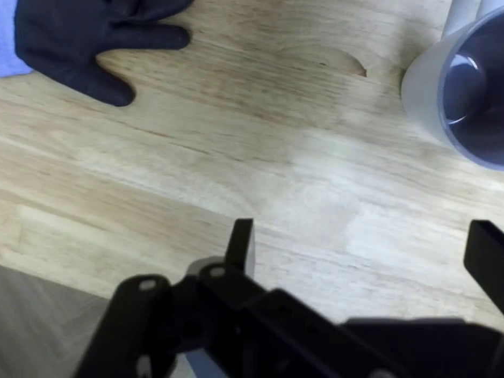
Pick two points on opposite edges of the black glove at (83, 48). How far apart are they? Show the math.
Actual size ~ 14.2 cm
Opposite edges: (15, 48), (180, 48)
Size in pixels = 180 - 15 = 165 px
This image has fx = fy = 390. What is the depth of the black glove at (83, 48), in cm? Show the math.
Depth = focal length * actual size / size in pixels = 390 * 14.2 / 165 = 33.6 cm
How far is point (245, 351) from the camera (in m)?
0.097
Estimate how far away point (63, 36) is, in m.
0.330
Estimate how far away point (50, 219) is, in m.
0.385
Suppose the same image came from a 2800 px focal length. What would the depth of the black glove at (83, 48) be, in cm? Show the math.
Depth = focal length * actual size / size in pixels = 2800 * 14.2 / 165 = 241.0 cm
